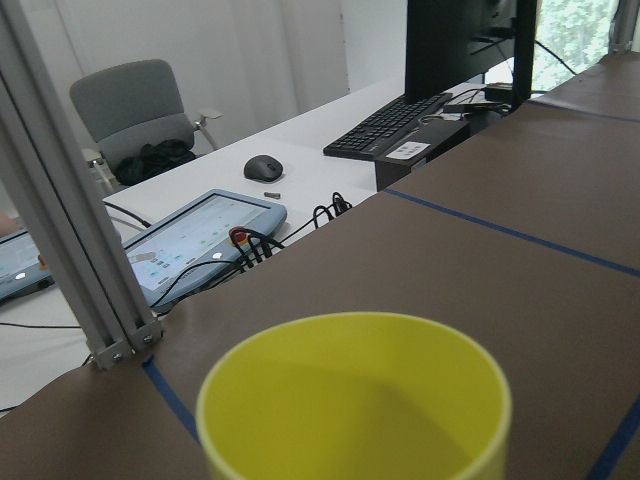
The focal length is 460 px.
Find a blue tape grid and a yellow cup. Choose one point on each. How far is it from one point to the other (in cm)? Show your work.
Blue tape grid: at (163, 387), depth ~ 43.0 cm
Yellow cup: at (356, 395), depth ~ 13.6 cm
Gap in the image plane ~ 18.0 cm
Depth gap = 43.0 - 13.6 = 29.4 cm
Distance = sqrt(gap in the image plane**2 + depth gap**2) = sqrt(18.0**2 + 29.4**2) = 34.5 cm
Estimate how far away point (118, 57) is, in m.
2.143
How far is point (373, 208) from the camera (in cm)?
64.7
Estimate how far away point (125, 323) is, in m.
0.454
